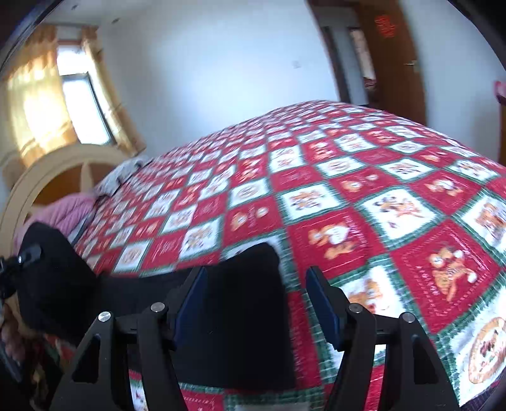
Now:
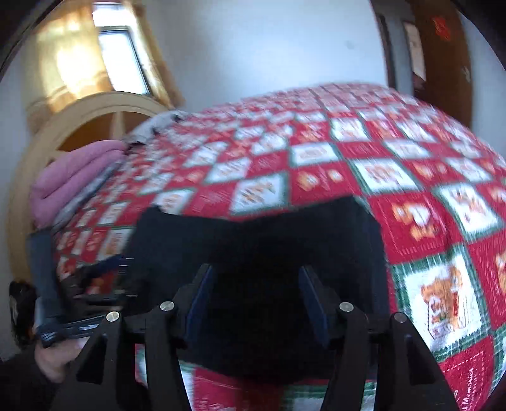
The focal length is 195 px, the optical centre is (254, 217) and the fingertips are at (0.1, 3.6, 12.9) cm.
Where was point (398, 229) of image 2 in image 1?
[312, 252]
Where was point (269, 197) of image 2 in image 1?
[207, 241]
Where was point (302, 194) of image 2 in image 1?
[232, 235]
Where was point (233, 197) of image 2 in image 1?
[180, 245]
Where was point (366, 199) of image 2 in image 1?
[284, 230]
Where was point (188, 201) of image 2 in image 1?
[145, 253]
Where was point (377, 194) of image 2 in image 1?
[295, 222]
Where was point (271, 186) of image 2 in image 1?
[209, 231]
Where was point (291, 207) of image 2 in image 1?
[222, 249]
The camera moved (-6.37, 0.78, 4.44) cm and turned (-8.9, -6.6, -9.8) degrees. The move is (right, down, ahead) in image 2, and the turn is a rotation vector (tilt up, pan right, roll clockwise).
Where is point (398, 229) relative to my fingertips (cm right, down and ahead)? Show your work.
In image 1: (312, 252)
Lens distortion: too large to triangulate
Estimated depth: about 15.7 cm
Right of the camera: about 14.6 cm
Down from the camera: about 1.2 cm
Offset = (right, down, depth) - fingertips = (14.6, 1.2, 15.7) - (0.1, 3.6, 12.9) = (14.5, -2.4, 2.8) cm
Would the fingertips close on that exact spot? no
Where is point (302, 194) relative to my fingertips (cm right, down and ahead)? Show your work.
In image 1: (232, 235)
Lens distortion: small
Corrected for the turn = (232, 235) rotated by (8.9, 6.6, 9.8) degrees = (254, 203)
Shift in x = 254 - 302 = -48 px
Pixels from centre = 254 - 254 = 0 px
Depth = (focal length * move right - pixels from centre * move ahead) / shift = (195 * (-6.37) - 0 * 4.44) / (-48) = (-1242.15 - 0) / (-48) = -1242.15 / (-48) = 25.9 cm
Right of the camera: about 6.5 cm
Down from the camera: about -3.2 cm
Offset = (right, down, depth) - fingertips = (6.5, -3.2, 25.9) - (0.1, 3.6, 12.9) = (6.4, -6.8, 13.0) cm
Would the fingertips close on that exact spot? no
